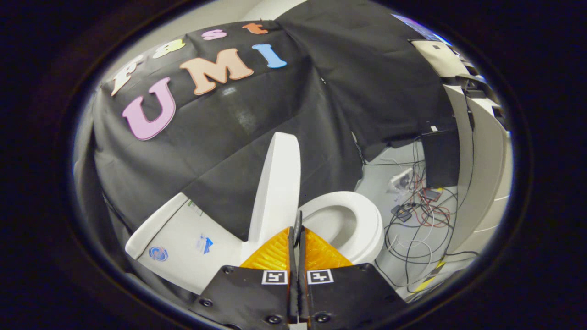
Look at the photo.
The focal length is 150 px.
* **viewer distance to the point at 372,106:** 92.3 centimetres
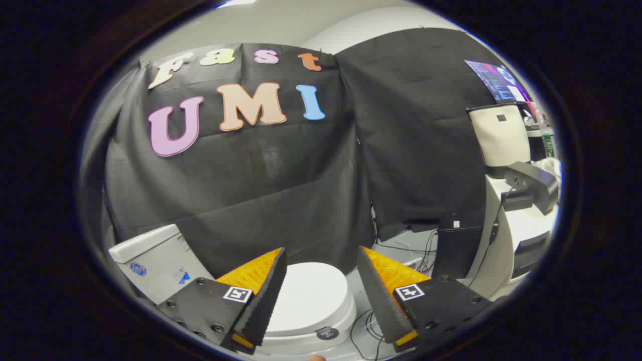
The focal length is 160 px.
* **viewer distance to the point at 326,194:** 96.8 centimetres
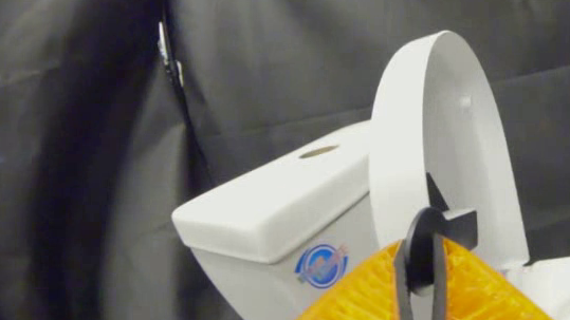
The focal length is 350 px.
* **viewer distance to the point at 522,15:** 47.4 centimetres
